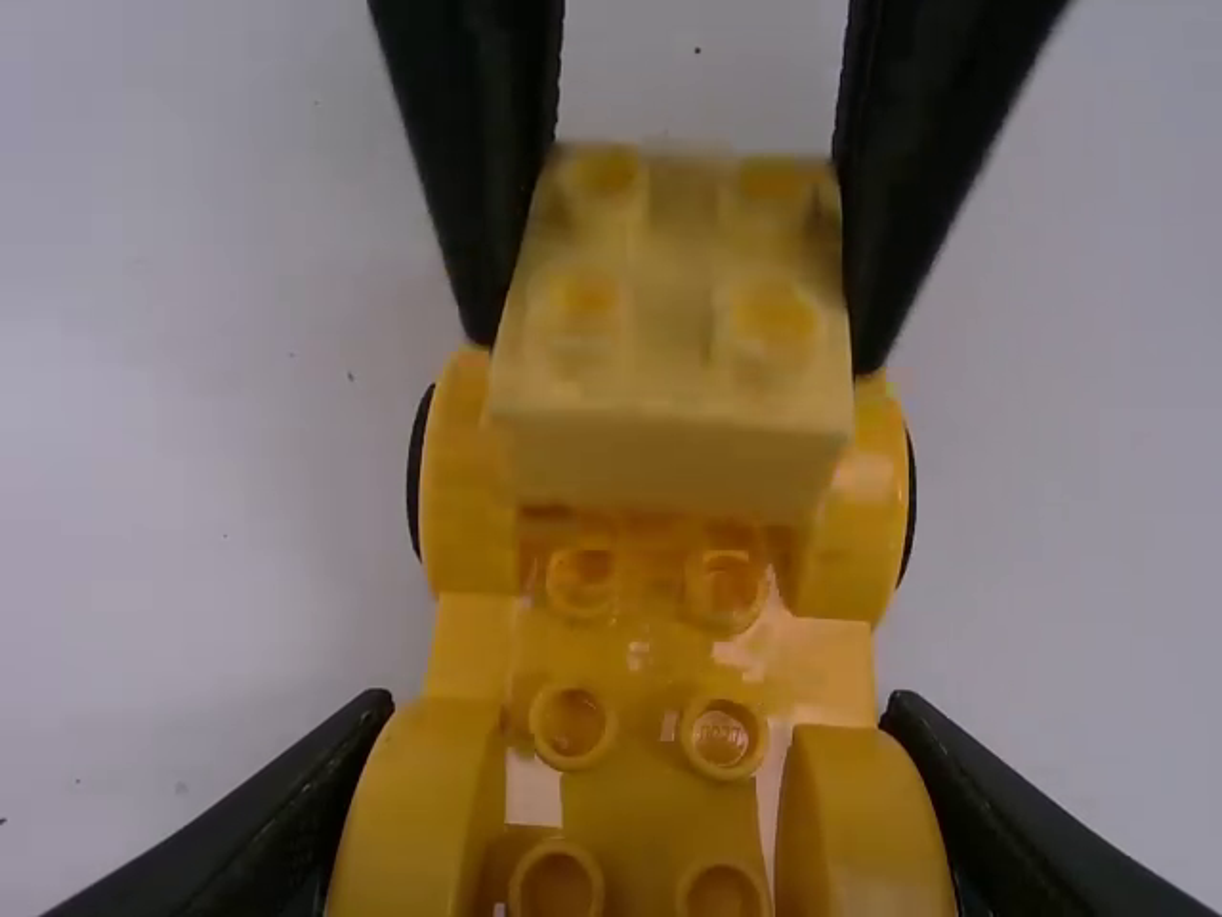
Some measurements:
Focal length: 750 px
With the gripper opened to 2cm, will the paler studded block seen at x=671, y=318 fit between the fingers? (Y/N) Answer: N
